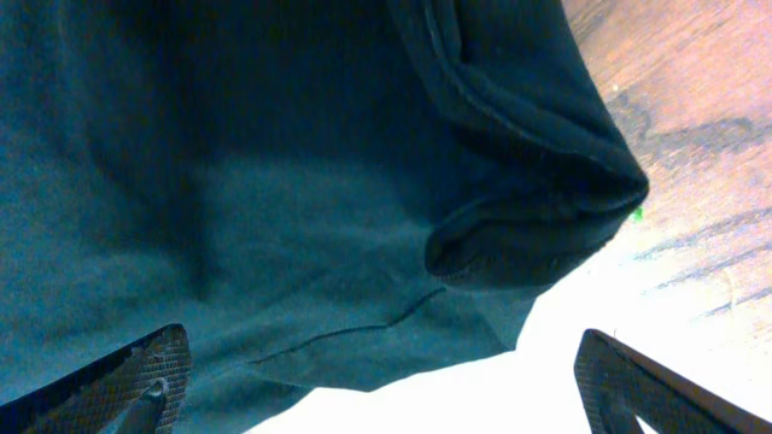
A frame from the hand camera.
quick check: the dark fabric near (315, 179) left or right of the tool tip left
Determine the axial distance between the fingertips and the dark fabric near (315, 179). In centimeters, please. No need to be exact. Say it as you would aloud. three centimetres
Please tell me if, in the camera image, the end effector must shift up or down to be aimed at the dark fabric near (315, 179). up
